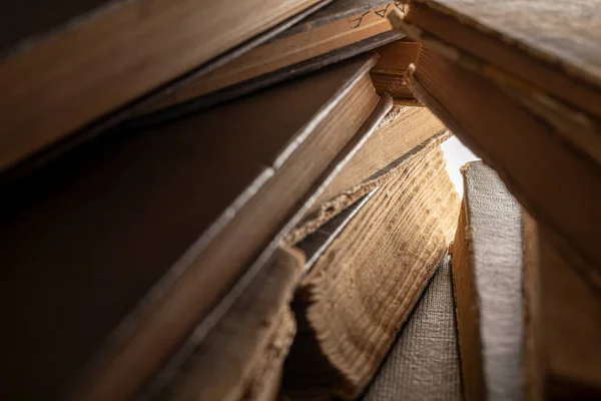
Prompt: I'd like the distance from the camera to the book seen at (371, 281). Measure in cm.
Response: 40.3 centimeters.

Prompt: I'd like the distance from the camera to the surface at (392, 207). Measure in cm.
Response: 43.2 centimeters.

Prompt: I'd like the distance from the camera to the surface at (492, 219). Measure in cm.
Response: 42.2 centimeters.

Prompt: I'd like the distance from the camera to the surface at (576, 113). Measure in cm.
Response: 29.1 centimeters.

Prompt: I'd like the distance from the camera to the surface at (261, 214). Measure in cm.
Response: 32.7 centimeters.

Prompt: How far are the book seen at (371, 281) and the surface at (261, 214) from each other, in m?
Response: 0.101 meters.

